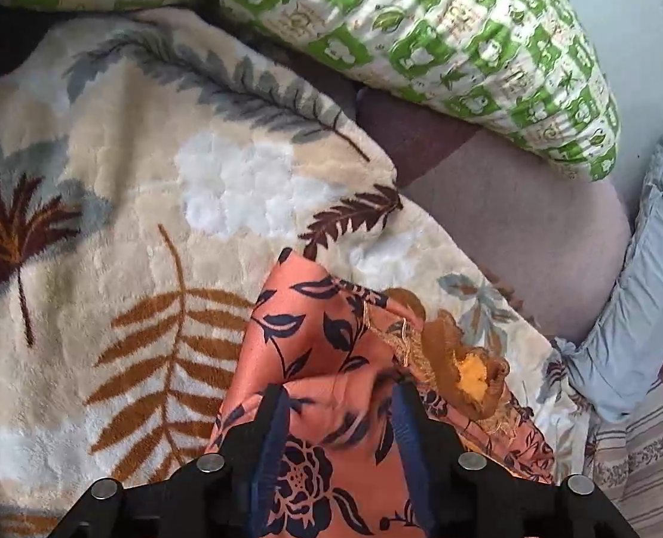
<question>please estimate depth for the leaf-patterned blanket at (54, 260)
a. 10.2 cm
b. 17.6 cm</question>
<answer>b.</answer>
<question>is the green patterned pillow at (395, 3) further away than 10 cm from cam
a. No
b. Yes</question>
<answer>b.</answer>
<question>Please estimate how far the green patterned pillow at (395, 3) lies from the leaf-patterned blanket at (54, 260).
a. 44.7 cm
b. 29.0 cm</question>
<answer>b.</answer>
<question>What's the depth to the surface at (106, 192)?
a. 10.6 cm
b. 2.8 cm
c. 5.4 cm
d. 20.7 cm</question>
<answer>d.</answer>
<question>Which one is more in the foreground, the surface at (202, 356) or the surface at (281, 82)?
a. the surface at (281, 82)
b. the surface at (202, 356)</question>
<answer>b.</answer>
<question>How much is the distance from the surface at (386, 67) to the surface at (106, 192)?
a. 23.5 cm
b. 11.3 cm</question>
<answer>a.</answer>
<question>Give the depth of the surface at (492, 368) relative to the camera.
a. 41.3 cm
b. 8.7 cm
c. 19.0 cm</question>
<answer>a.</answer>
<question>Is the surface at (337, 135) more distant from the camera than 70 cm?
a. Yes
b. No</question>
<answer>b.</answer>
